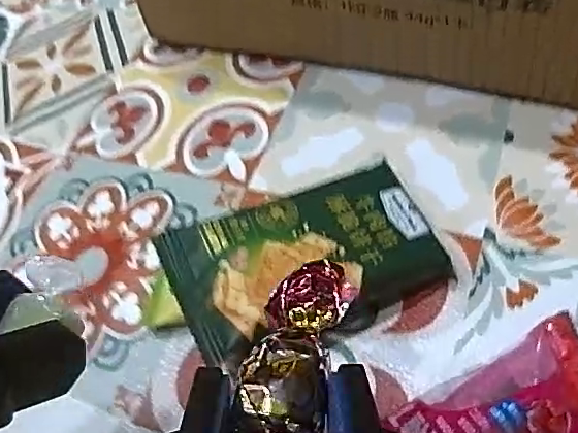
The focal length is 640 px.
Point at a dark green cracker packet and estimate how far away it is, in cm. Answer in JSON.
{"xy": [362, 222], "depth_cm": 20.8}
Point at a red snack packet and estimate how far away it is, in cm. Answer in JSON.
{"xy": [528, 417], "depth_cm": 14.9}
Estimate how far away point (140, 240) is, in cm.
24.2
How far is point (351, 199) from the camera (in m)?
0.214
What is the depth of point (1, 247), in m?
0.253
